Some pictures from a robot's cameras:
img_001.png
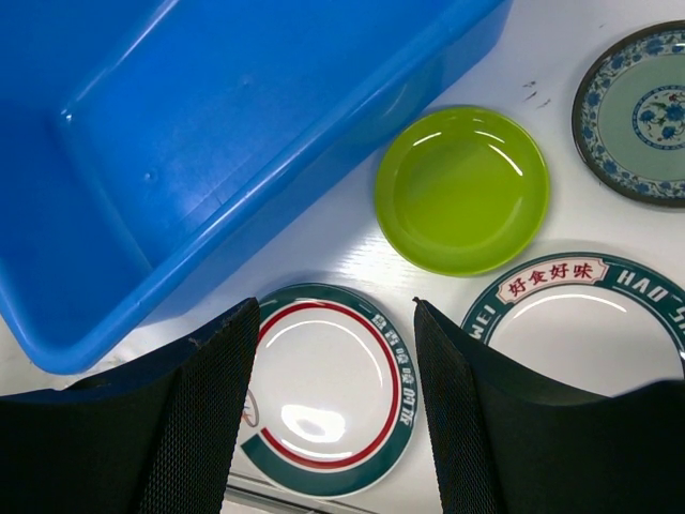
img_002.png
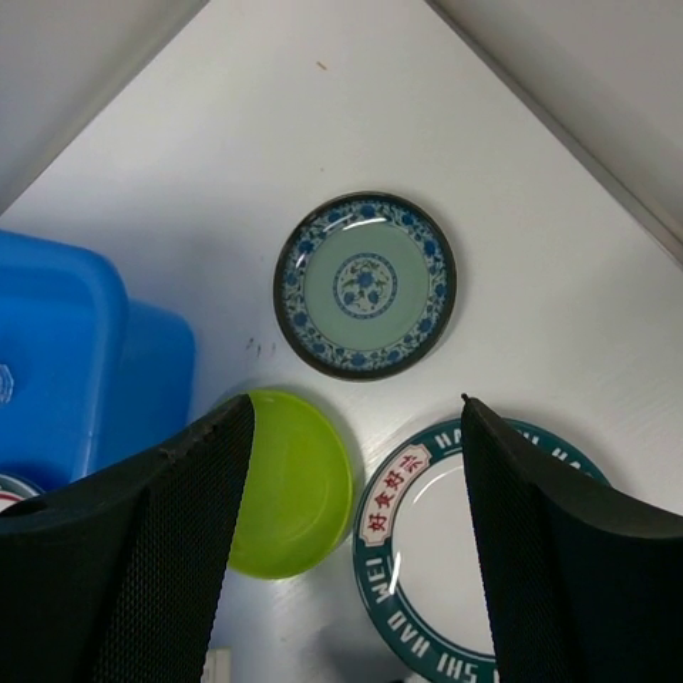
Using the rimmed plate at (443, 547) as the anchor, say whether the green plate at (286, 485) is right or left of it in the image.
left

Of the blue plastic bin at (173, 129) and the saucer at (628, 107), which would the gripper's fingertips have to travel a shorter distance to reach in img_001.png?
the saucer

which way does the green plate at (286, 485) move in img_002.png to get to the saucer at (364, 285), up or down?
up

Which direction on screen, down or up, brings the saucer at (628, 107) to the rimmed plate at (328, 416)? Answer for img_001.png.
down

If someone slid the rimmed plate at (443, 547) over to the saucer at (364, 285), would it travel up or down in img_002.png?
up

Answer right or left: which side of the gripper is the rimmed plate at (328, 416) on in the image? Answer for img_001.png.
left

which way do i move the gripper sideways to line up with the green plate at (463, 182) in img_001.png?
right

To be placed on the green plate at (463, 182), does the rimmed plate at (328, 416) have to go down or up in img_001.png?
up

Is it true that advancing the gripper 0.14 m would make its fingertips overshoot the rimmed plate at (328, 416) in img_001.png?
yes

